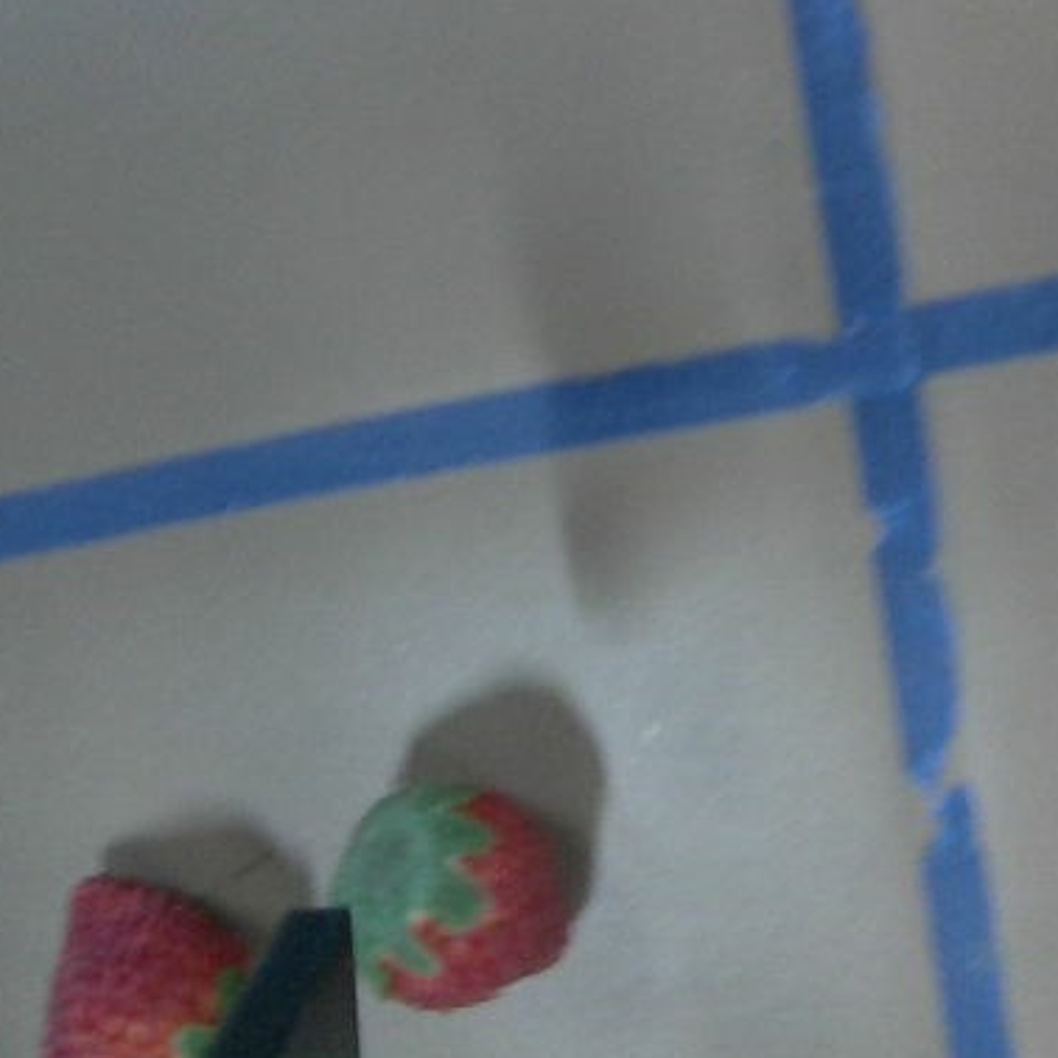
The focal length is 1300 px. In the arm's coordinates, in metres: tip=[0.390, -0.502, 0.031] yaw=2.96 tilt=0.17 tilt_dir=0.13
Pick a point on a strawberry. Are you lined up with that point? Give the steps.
Strawberry: pixel (146, 978)
Going straight down, the gripper lands at: (753, 821)
Error right in the picture ≈ -0.089 m
Error up in the picture ≈ -0.020 m
Picture right, in the arm's axes = (cos(yaw), sin(yaw)) = (cos(2.96), sin(2.96)) = (-0.984, 0.181)
Picture up, in the arm's axes = (-sin(yaw), cos(yaw)) = (-0.181, -0.984)
Move = error right × picture right + error up × picture up = -0.089 × (-0.984, 0.181) + (-0.020) × (-0.181, -0.984) = (0.091, 0.004) m
Goal = tip + move = (0.390, -0.502) + (0.091, 0.004) = (0.481, -0.498) m
Distance to move = √(0.091² + 0.004²) = 0.091 m
Lined up (within 0.02 m)? 0.091 ≥ 0.02, so no
